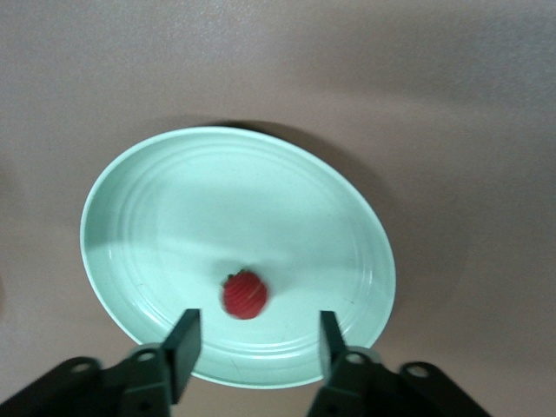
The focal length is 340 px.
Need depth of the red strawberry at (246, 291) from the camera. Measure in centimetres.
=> Somewhere near 22.4 centimetres.
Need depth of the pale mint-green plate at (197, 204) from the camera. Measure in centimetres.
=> Somewhere near 21.3 centimetres.
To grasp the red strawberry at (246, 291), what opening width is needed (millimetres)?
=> About 30 millimetres, judging by the image.
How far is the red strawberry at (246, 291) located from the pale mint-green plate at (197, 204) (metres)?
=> Looks like 0.066 metres.
